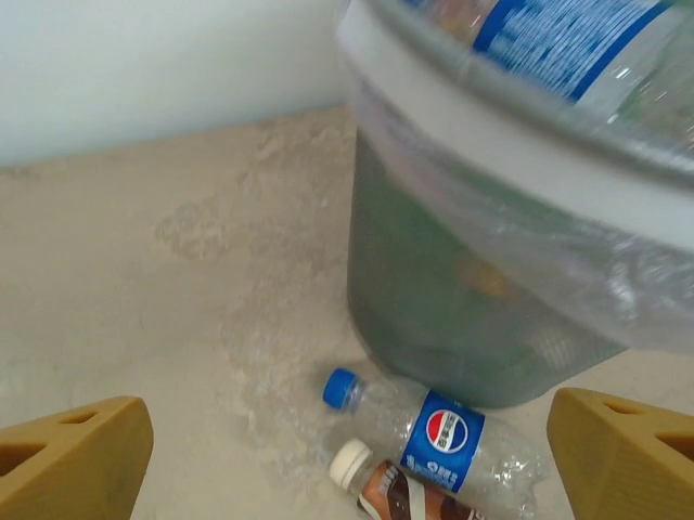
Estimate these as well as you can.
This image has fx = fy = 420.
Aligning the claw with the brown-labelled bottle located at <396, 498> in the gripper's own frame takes 3.3 centimeters right and 18.5 centimeters down.
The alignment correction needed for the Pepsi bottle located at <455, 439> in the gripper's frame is 7.2 centimeters right and 15.6 centimeters down.
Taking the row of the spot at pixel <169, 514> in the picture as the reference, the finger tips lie above it.
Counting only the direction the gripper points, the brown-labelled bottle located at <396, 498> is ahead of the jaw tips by 10.4 centimeters.
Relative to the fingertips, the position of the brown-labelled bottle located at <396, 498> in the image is lower.
